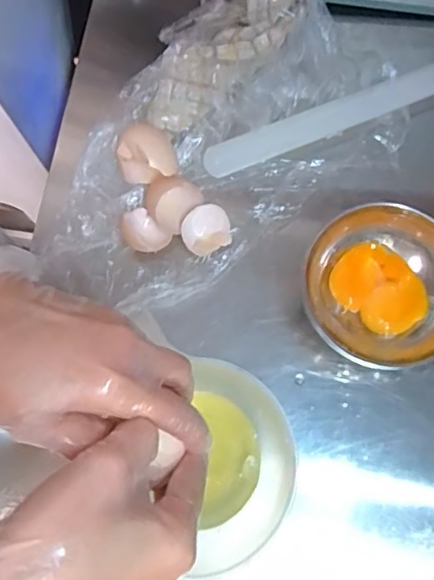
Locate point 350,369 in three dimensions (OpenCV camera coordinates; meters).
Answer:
(0.101, 0.060, 0.437)

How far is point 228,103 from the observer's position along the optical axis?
1.460 feet

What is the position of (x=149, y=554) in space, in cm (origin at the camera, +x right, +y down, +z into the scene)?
(-2.8, 10.8, 24.6)

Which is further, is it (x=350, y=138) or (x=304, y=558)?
(x=350, y=138)

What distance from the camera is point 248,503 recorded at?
1.295 feet

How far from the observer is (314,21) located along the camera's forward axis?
0.47 m

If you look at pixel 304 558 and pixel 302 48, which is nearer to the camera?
pixel 304 558

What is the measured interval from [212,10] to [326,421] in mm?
335

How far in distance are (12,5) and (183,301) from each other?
40.5 cm

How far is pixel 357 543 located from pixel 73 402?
0.25 meters

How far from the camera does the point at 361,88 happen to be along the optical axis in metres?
0.48

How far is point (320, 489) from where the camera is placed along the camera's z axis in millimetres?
422

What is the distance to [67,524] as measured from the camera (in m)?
0.23

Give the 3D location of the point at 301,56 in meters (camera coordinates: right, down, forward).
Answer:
(0.072, -0.200, 0.477)

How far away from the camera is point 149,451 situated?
0.878 feet

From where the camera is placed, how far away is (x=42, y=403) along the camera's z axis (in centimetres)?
26.1

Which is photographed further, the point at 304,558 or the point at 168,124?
the point at 168,124

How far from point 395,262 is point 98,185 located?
24.3 centimetres

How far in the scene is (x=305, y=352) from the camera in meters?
0.44

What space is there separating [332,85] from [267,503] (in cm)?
32.8

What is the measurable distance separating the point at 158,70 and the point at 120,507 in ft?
1.06
